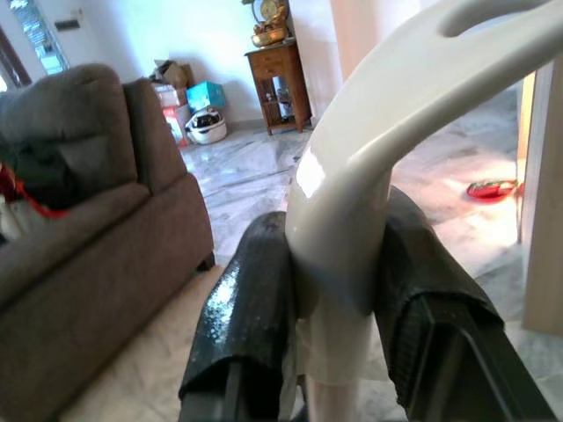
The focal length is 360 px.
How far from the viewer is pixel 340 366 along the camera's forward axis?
0.100 metres

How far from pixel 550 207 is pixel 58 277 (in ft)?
3.913

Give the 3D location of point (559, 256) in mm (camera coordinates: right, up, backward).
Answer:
(636, -115, -803)

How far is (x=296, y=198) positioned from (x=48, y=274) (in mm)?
1057

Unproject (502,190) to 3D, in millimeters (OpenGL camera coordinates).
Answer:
(868, 61, -1375)

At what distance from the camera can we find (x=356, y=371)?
106mm

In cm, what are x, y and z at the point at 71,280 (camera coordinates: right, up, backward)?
(-56.2, -20.3, -95.8)

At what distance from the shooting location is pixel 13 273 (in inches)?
33.88

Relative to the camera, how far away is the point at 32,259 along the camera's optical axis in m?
0.894

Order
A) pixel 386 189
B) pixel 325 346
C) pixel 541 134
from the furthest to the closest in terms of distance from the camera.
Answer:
pixel 541 134, pixel 325 346, pixel 386 189

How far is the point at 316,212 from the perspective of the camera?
65 mm

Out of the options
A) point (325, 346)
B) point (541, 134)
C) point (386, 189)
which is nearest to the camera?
point (386, 189)

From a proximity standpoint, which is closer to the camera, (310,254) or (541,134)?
(310,254)

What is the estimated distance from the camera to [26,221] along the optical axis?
1085 millimetres

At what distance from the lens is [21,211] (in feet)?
3.523

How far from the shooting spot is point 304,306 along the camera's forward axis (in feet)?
0.269

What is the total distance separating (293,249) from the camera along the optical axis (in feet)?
0.240

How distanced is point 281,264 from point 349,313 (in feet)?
0.076

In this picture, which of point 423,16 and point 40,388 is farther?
point 40,388

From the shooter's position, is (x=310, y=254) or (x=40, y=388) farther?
(x=40, y=388)

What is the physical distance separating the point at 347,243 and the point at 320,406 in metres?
0.078

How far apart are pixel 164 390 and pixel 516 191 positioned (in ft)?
4.696

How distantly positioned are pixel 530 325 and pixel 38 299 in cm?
126.0
